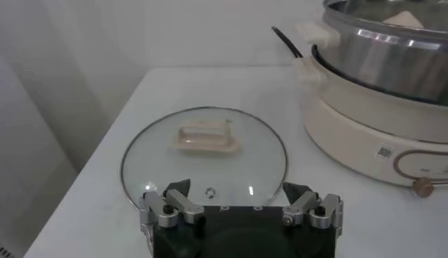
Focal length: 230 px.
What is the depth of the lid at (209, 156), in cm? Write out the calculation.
Real span ≈ 28.6 cm
Edge pixels: (123, 158), (286, 155)
Span in pixels = sqrt((286 - 123)^2 + (158 - 155)^2) = 163 px
Depth = focal length * real span / span in pixels = 230 * 28.6 / 163 = 40.4 cm
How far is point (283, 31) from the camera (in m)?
0.618
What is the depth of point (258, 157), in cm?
39.5
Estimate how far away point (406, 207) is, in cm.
32.1
